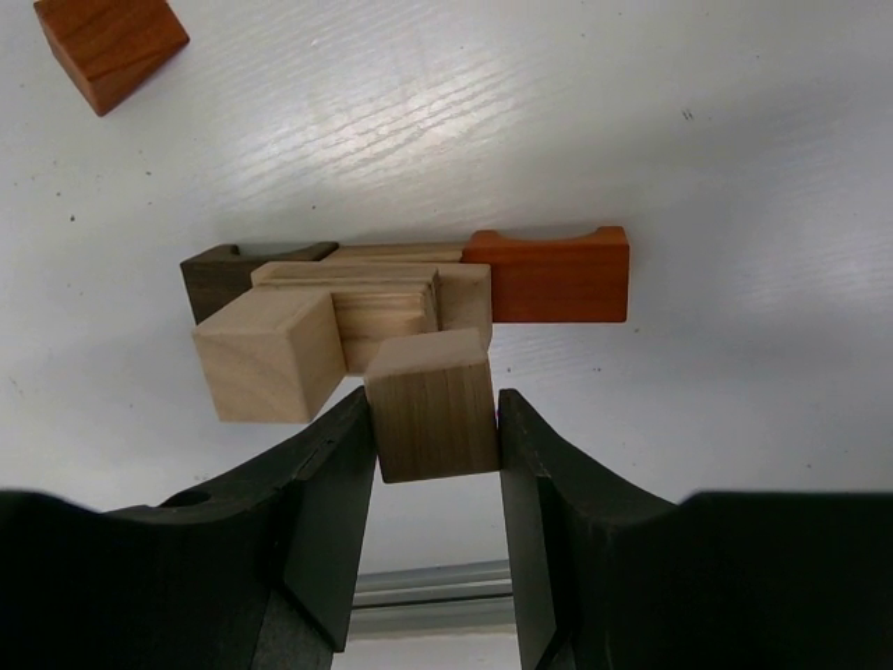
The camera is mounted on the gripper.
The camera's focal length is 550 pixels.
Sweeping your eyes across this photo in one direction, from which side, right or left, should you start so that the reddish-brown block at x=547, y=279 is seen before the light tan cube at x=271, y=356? right
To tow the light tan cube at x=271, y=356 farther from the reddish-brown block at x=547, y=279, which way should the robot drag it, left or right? left
